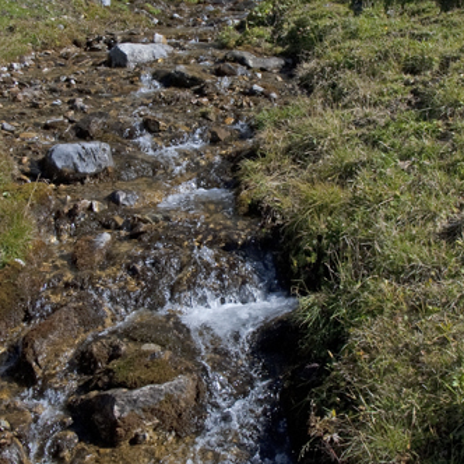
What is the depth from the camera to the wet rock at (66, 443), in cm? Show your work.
Edges: (70, 430), (55, 458)
Real size parallel to the image plane ≈ 27.6 cm
Apparent size = sqrt((70 - 55)^2 + (458 - 430)^2) = 32 px
Focal length ≈ 590 px
Depth = focal length * real size / apparent size = 590 * 27.6 / 32 = 508.9 cm
